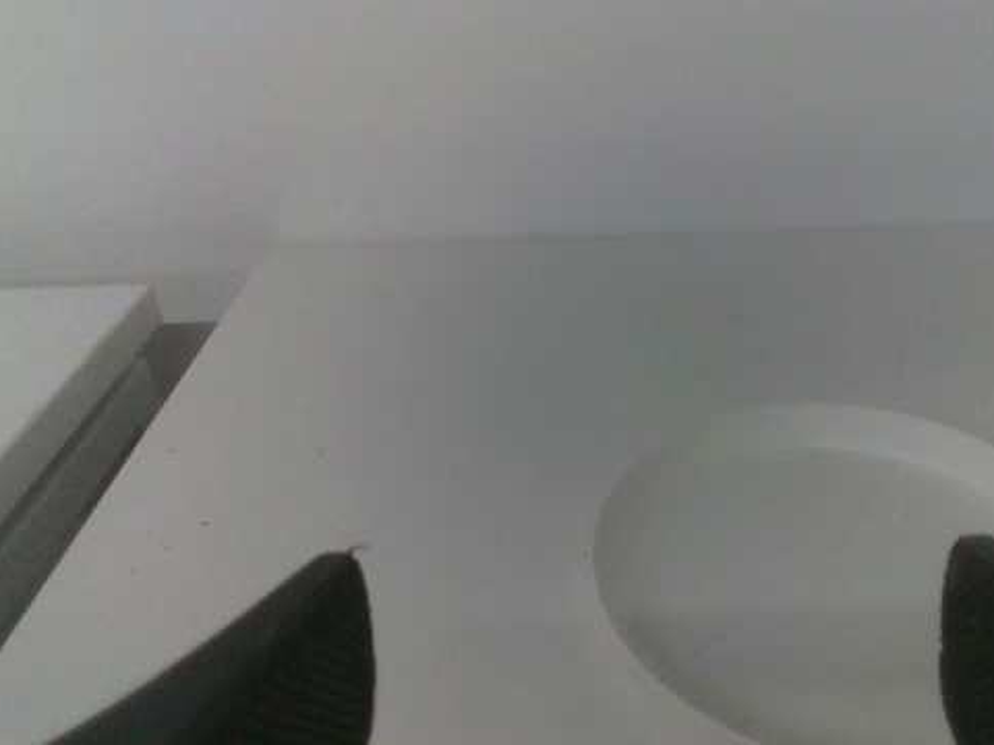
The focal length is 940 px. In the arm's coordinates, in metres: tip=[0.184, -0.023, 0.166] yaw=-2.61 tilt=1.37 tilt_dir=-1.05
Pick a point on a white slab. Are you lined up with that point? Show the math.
White slab: at (423, 402)
Going straight down, the gripper lands: below the image
Error right in the image ≈ -0.099 m
Error up in the image ≈ 0.304 m
Image right, in the arm's axes = (cos(yaw), sin(yaw)) = (cos(-2.61), sin(-2.61)) = (-0.862, -0.507)
Image up, in the arm's axes = (-sin(yaw), cos(yaw)) = (0.507, -0.862)
Move = error right × image right + error up × image up = -0.099 × (-0.862, -0.507) + 0.304 × (0.507, -0.862) = (0.239, -0.212) m
New position = tip + move = (0.184, -0.023) + (0.239, -0.212) = (0.423, -0.235) m
Distance to move = √(0.239² + (-0.212)²) = 0.319 m
Lined up (within 0.02 m)? 0.319 ≥ 0.02, so no
